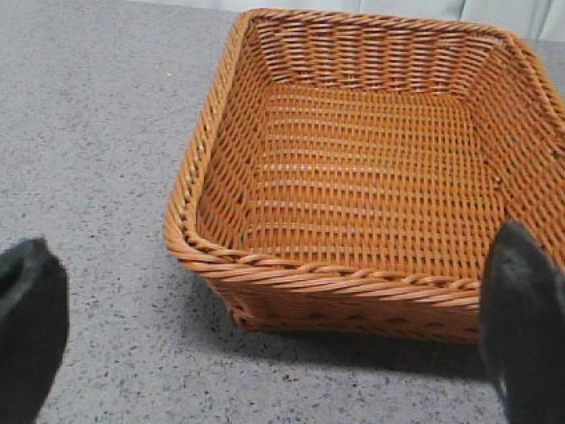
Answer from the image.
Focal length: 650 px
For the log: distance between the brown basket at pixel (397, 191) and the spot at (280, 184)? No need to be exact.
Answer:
80mm
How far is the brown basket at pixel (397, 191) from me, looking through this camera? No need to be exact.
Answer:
445mm
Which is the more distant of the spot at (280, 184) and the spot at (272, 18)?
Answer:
the spot at (272, 18)
